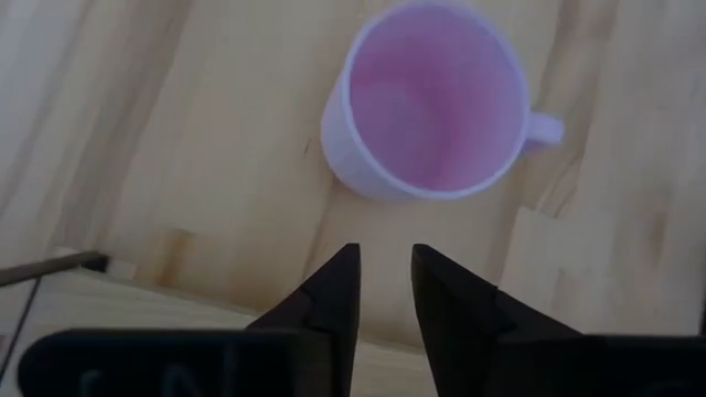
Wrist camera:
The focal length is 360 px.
distance from camera to pixel <212, 250> - 8.3 in
measured depth of pixel <584, 73> - 11.0 in
more distant: pixel <596, 135> or pixel <74, 118> - pixel <596, 135>
depth to pixel <284, 280> - 8.7 in
pixel <637, 136> camera distance - 11.4 in
